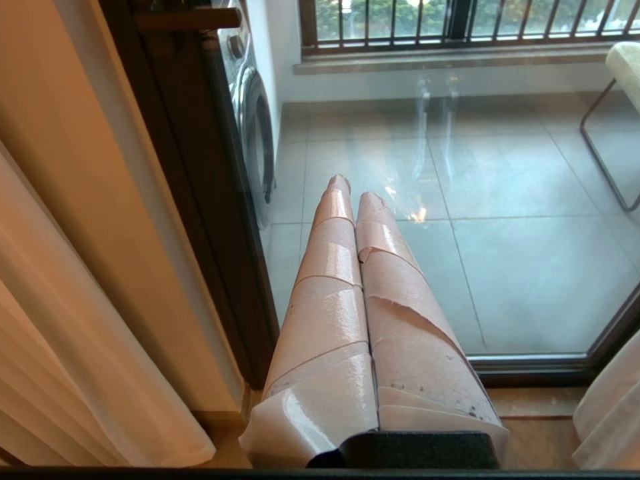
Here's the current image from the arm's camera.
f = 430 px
The point at <191, 35> is how far from the camera (centimeters)? Roughly is fine.
47 centimeters
Estimate the distance between the camera and the point at <185, 308>. [centimeters] Roughly is fine.
71 centimeters
Please verify whether the lens is less than 40 centimeters from the point at <207, 192>. Yes or no?
no
